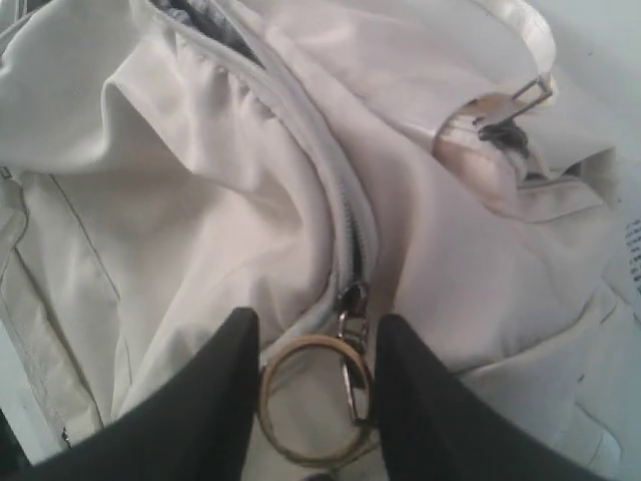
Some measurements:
If I'm looking through this camera, how far away is the spot at pixel 464,47? -> About 0.334 metres
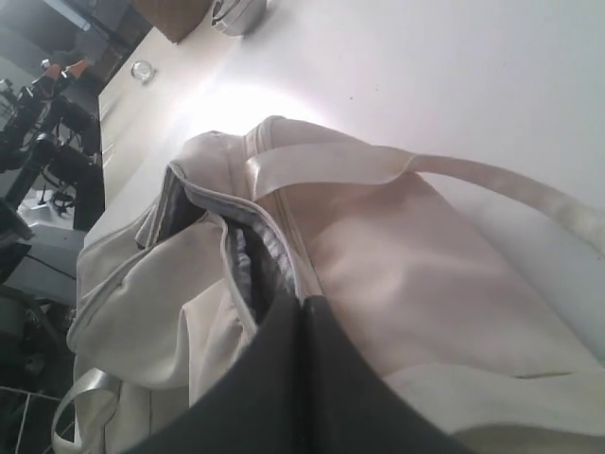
If I'm looking through this camera, how far away is the spot at pixel 361,390? -> About 0.076 metres
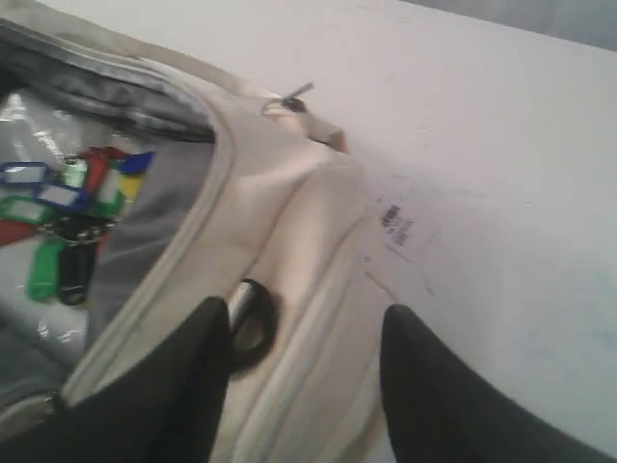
If I'm looking through this camera, how far away is the spot at pixel 169,293? -> About 0.244 metres
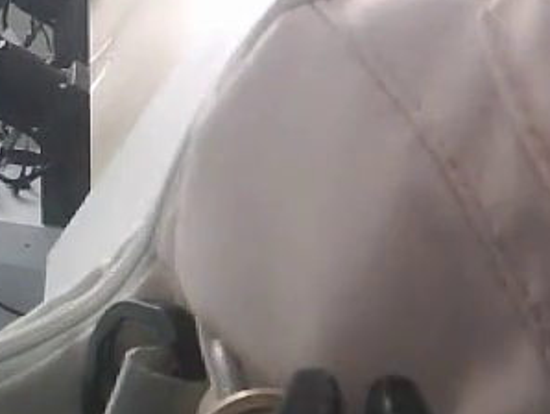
If I'm looking through this camera, how far away is the spot at pixel 15,50? -> About 1.259 metres
